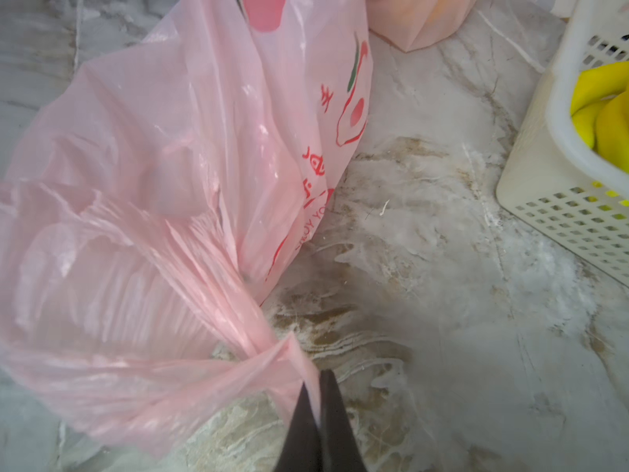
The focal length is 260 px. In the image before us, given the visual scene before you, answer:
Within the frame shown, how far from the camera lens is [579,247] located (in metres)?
0.231

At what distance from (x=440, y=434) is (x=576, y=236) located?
0.625 ft

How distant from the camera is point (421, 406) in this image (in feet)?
0.653

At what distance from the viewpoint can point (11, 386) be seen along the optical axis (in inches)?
7.11

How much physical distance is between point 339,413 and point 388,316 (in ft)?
0.505

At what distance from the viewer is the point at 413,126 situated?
0.907 ft

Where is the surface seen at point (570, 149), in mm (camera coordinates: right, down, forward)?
(151, -47, 152)

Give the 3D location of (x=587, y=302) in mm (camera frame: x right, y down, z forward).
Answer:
(250, 56, 236)

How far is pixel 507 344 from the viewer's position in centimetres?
21.8

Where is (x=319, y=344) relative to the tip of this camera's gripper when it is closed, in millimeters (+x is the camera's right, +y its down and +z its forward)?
(2, 28, 110)

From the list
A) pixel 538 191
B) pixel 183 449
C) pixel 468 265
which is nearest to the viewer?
pixel 183 449

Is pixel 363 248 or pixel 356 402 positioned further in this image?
pixel 363 248

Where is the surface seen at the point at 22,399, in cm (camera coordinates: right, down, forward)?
(-19.3, 10.1, 18.0)

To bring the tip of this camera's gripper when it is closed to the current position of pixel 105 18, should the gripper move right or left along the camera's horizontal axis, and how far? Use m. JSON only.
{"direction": "left", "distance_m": 0.223}

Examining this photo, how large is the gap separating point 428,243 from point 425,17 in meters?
0.223

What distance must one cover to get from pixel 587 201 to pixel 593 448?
0.584 feet

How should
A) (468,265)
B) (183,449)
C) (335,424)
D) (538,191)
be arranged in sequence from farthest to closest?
1. (468,265)
2. (538,191)
3. (183,449)
4. (335,424)

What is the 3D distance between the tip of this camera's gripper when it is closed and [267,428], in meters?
0.124

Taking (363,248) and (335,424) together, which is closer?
(335,424)

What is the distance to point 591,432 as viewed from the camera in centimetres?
20.4

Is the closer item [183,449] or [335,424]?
[335,424]

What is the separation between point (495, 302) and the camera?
0.228 meters

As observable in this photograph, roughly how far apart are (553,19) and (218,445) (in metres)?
0.598

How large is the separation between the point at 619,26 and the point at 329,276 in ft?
1.228

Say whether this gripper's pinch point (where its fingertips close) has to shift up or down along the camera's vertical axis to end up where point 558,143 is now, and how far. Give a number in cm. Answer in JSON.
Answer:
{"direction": "up", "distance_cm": 10.2}

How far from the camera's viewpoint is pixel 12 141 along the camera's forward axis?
0.756 feet

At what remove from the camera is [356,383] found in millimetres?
200
